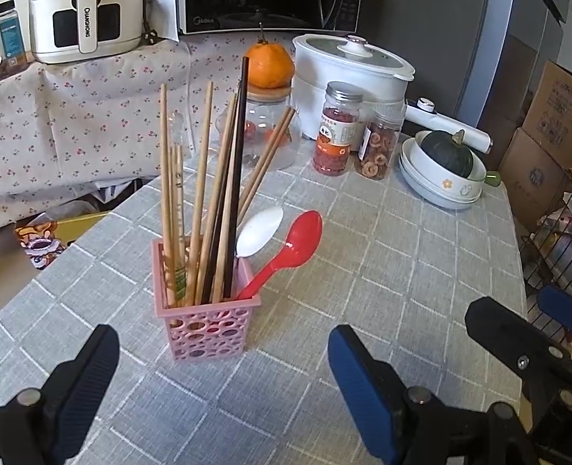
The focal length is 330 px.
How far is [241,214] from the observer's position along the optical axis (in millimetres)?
263

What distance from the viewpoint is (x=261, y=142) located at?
572 millimetres

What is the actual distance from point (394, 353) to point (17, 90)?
718mm

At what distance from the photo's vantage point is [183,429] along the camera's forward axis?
23.8 cm

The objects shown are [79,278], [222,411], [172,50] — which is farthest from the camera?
[172,50]

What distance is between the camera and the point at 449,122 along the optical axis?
0.567 meters

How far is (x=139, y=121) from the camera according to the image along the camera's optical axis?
60.3cm

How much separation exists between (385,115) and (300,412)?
1.431ft

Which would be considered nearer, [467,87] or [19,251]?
[19,251]

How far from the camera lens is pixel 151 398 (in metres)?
0.251

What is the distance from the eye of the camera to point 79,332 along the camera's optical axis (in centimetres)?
27.7

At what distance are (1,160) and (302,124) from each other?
0.601 metres

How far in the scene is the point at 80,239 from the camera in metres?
0.362

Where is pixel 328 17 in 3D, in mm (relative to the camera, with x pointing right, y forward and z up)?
(124, 648, 501)

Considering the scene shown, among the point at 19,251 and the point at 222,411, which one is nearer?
the point at 222,411

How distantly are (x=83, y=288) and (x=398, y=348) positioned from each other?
36.2cm

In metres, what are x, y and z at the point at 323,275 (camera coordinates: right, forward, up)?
(0.045, 0.390, -0.050)

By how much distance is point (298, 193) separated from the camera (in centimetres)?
49.3

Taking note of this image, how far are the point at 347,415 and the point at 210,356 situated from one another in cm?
14.6

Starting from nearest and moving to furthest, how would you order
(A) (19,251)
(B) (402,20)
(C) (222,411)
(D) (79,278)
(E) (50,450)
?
(E) (50,450)
(C) (222,411)
(D) (79,278)
(A) (19,251)
(B) (402,20)

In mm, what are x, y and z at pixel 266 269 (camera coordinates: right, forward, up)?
(-13, 222, -25)

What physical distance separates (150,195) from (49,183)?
28.6 cm

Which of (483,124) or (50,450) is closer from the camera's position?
(50,450)
